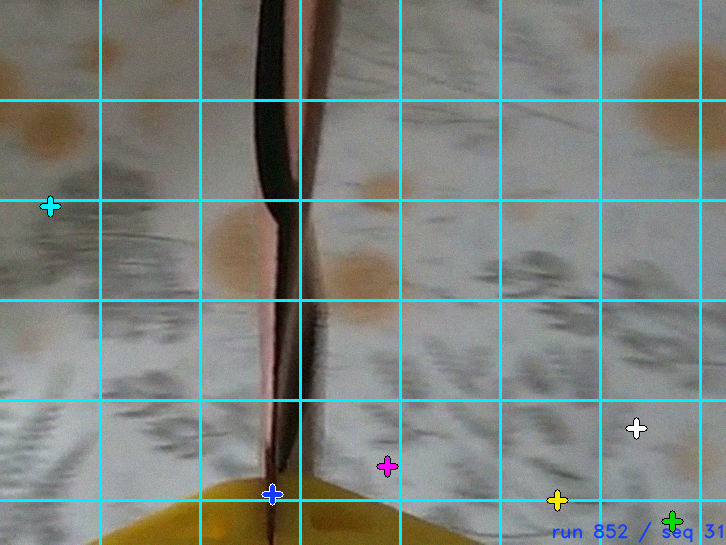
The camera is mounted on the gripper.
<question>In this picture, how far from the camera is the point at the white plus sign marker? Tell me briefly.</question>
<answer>Roughly 30.4 cm from the viewpoint.</answer>
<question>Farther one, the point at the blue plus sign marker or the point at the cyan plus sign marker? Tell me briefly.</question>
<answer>the point at the cyan plus sign marker</answer>
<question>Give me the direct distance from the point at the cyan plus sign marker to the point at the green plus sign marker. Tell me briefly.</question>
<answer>24.8 cm</answer>
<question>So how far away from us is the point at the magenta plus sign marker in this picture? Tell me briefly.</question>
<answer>Estimated at 30.5 cm.</answer>
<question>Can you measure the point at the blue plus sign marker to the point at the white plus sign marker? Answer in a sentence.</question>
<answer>The distance is about 24.2 cm.</answer>
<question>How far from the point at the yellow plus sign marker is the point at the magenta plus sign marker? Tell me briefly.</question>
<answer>Estimated: 5.5 cm.</answer>
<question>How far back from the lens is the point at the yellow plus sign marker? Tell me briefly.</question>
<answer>Roughly 29.9 cm from the viewpoint.</answer>
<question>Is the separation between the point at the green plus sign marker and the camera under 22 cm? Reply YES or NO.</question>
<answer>NO</answer>
